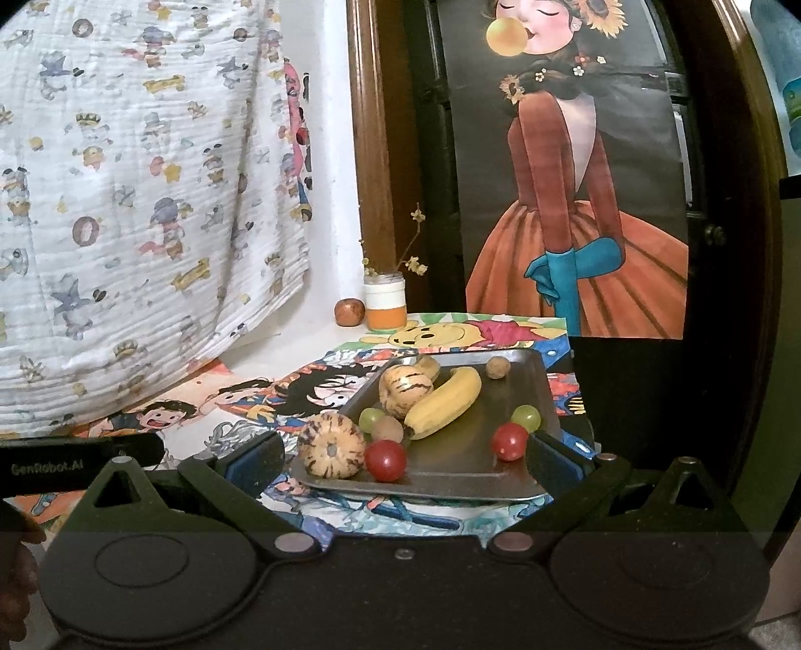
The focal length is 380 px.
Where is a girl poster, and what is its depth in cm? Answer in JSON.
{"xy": [574, 199], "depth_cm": 78.5}
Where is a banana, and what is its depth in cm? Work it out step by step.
Location: (440, 407)
Edge pixels: (432, 392), (455, 418)
Apparent size = √((455 - 432)² + (418 - 392)²) = 35 px
Real size ≈ 3.2 cm
Distance = focal length · real size / apparent size = 380 · 3.2 / 35 = 34.7 cm
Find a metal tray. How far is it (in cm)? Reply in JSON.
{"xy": [454, 463], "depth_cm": 27.3}
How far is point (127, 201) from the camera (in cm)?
32.9
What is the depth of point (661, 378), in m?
0.81
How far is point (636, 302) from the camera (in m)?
0.79
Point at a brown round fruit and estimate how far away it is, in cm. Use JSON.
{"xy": [349, 312], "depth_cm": 76.5}
